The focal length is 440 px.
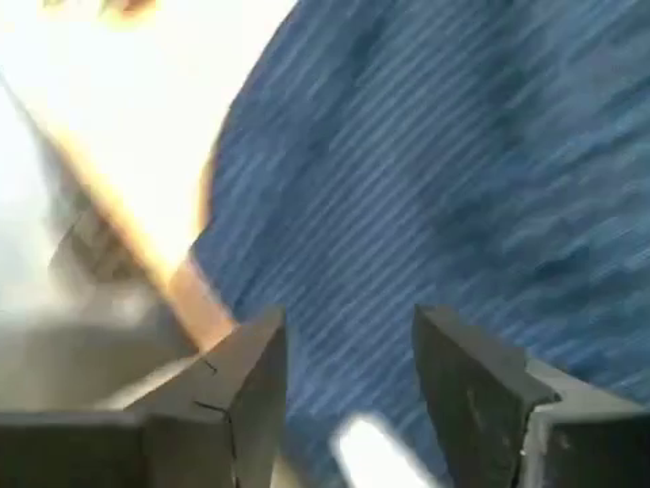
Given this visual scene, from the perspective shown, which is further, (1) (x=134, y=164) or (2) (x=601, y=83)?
(1) (x=134, y=164)

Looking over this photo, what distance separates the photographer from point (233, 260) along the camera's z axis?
0.990 feet

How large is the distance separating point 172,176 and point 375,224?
6.48 inches

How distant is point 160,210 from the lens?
33.2cm

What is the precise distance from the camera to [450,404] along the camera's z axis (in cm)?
8.4

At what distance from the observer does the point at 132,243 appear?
0.331m

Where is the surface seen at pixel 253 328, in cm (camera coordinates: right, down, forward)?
(-1.4, 1.7, 8.7)

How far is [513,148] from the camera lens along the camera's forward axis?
22.0 cm

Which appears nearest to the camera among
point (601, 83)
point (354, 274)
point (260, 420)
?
point (260, 420)

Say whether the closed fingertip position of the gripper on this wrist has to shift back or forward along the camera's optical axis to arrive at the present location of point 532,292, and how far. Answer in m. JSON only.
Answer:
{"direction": "forward", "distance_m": 0.117}

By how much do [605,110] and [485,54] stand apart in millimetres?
63

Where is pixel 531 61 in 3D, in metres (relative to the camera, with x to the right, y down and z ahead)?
(0.099, -0.088, 0.213)

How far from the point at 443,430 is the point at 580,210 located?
0.164 m

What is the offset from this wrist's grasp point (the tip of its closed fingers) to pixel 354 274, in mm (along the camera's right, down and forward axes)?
(9, -1, 154)

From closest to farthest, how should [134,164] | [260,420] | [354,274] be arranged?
1. [260,420]
2. [354,274]
3. [134,164]

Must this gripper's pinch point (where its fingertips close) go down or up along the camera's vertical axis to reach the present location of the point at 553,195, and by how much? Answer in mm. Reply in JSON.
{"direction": "up", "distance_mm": 42}

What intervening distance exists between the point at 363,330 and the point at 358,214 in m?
0.068

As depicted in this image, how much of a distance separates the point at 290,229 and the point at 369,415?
124 millimetres

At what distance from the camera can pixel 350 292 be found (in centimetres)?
26.4

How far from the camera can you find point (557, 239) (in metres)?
0.215

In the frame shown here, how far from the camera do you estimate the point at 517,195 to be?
221 mm

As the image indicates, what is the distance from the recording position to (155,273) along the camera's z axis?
32.9 cm

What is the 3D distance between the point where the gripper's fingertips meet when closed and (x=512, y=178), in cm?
15.0

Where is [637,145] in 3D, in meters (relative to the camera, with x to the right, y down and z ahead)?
(0.139, -0.044, 0.198)

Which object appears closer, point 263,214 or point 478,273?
point 478,273

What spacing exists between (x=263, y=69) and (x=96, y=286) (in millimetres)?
181

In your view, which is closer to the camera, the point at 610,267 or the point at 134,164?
the point at 610,267
